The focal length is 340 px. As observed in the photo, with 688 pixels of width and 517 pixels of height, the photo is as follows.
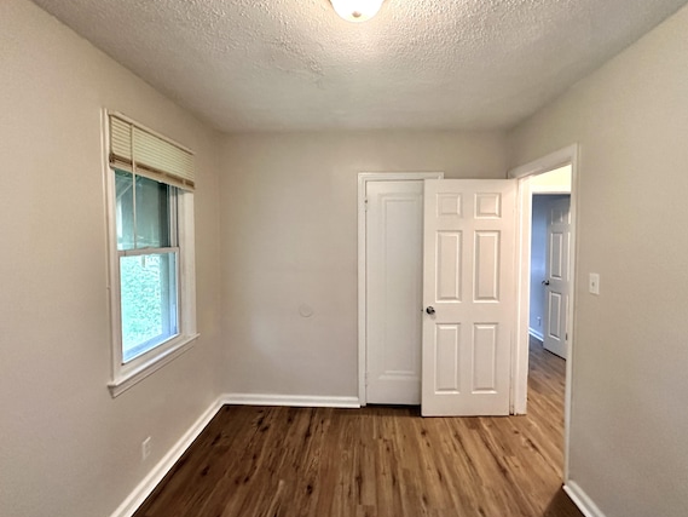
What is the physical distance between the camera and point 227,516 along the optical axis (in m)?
1.81

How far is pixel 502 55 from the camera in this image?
5.40 ft

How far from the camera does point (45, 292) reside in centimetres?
137

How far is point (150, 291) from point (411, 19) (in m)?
2.08

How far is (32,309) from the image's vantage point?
51.7 inches

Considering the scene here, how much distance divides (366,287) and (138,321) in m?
1.70

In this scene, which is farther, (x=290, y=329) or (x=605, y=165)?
(x=290, y=329)

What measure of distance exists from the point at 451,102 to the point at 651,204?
1276mm

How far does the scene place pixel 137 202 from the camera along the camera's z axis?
2.07 metres

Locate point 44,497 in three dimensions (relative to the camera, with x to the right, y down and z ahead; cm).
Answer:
(-119, 95, 137)

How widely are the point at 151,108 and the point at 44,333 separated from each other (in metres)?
1.35

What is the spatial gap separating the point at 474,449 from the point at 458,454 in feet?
0.45

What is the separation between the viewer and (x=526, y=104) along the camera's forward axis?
226 centimetres

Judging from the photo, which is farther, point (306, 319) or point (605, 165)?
point (306, 319)

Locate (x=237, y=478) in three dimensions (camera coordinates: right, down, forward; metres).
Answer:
(-0.65, 1.35, 2.10)

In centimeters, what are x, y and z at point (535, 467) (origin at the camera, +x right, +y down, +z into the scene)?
(123, 135, 218)

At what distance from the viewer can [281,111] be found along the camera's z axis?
2437 millimetres

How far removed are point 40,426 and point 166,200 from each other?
59.5 inches

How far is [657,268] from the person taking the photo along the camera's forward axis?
140 centimetres

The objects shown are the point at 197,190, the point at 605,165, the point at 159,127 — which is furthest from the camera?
the point at 197,190

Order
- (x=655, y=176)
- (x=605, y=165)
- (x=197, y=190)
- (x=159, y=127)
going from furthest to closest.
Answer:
(x=197, y=190)
(x=159, y=127)
(x=605, y=165)
(x=655, y=176)

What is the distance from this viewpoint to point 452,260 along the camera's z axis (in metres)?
2.76

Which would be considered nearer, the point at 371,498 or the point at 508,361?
the point at 371,498
